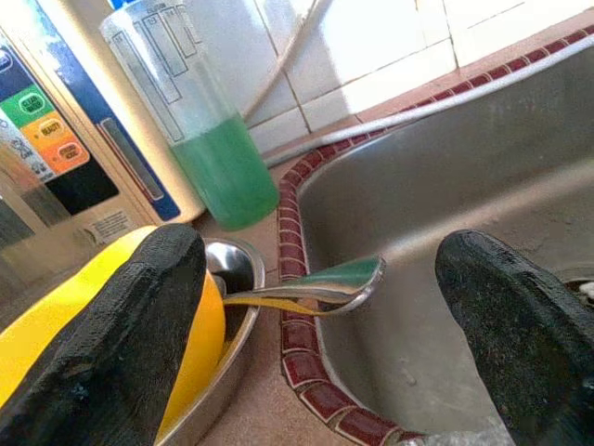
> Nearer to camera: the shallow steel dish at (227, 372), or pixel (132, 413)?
pixel (132, 413)
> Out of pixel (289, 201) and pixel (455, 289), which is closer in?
pixel (455, 289)
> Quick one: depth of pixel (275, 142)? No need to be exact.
18 inches
